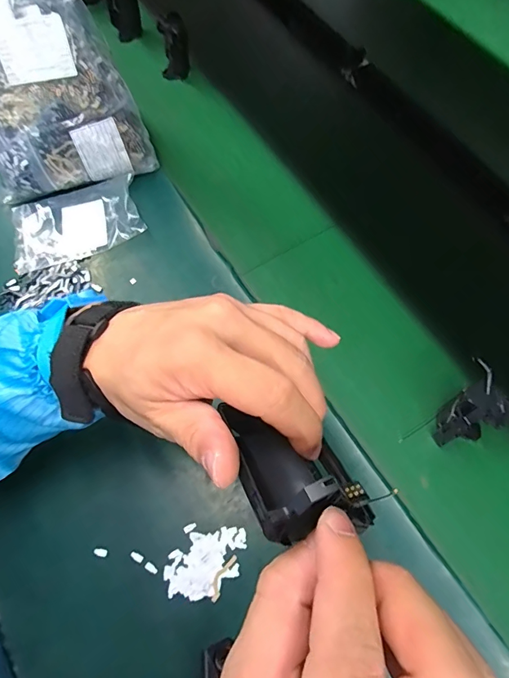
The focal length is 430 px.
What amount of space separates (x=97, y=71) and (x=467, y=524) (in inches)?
22.09

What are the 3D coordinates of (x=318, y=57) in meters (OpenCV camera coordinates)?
(0.091, -0.401, 0.599)

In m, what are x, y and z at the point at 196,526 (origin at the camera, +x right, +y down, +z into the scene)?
(-0.051, 0.164, 0.374)

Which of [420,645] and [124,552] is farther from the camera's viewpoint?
[124,552]

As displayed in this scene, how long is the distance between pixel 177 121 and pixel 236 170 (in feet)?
0.32

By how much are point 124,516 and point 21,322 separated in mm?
204

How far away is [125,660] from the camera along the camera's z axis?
1.112 feet

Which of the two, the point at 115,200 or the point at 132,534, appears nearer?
the point at 132,534

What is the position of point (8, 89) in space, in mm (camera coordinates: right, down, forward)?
(-240, -244, 403)

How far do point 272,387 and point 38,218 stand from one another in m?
0.42

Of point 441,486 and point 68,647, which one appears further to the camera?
point 441,486

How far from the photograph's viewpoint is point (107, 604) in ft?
1.17

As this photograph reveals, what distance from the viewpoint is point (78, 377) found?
9.33 inches

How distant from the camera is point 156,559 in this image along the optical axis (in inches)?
14.37

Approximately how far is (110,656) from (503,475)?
0.36 metres

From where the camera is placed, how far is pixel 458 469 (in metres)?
0.40

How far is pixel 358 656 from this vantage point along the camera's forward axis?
12.5 centimetres

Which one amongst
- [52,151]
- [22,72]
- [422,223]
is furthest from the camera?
[422,223]

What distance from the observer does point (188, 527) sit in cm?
37.4

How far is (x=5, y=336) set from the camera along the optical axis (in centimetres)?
27.0

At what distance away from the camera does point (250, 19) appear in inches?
23.40

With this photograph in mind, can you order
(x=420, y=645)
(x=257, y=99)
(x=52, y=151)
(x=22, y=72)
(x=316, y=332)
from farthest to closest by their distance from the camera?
(x=257, y=99)
(x=52, y=151)
(x=22, y=72)
(x=316, y=332)
(x=420, y=645)

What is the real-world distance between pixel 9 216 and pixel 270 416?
1.508 ft
